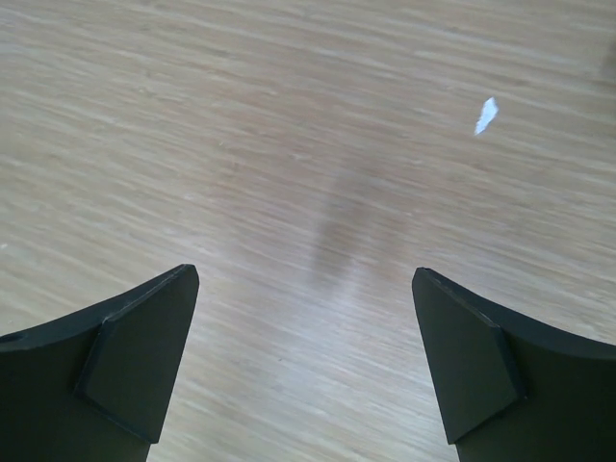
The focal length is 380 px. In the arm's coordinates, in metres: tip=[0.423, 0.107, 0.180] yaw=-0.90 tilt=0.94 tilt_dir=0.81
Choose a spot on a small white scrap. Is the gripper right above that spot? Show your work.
Small white scrap: pixel (491, 110)
Going straight down, the gripper lands at: (343, 263)
Gap right in the picture ≈ 0.114 m
Gap up in the picture ≈ 0.119 m
Picture right, in the arm's axes = (cos(yaw), sin(yaw)) = (cos(-0.90), sin(-0.90)) = (0.622, -0.783)
Picture up, in the arm's axes = (-sin(yaw), cos(yaw)) = (0.783, 0.622)
Move = gap right × picture right + gap up × picture up = 0.114 × (0.622, -0.783) + 0.119 × (0.783, 0.622) = (0.164, -0.015) m
Target = tip + move = (0.423, 0.107) + (0.164, -0.015) = (0.587, 0.092) m
Distance to move = √(0.164² + (-0.015)²) = 0.165 m
Lined up (within 0.02 m)? 0.165 ≥ 0.02, so no
